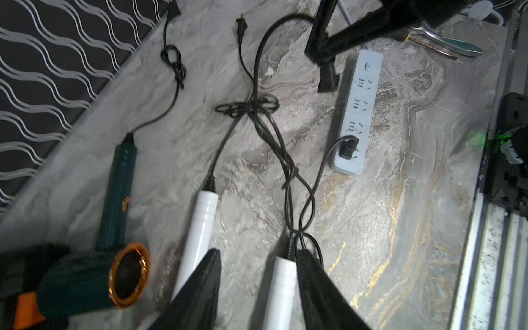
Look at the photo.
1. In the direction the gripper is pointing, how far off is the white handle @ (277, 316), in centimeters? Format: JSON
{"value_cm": 6.4}
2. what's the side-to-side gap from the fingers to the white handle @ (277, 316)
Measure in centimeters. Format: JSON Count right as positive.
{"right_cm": 2.3}
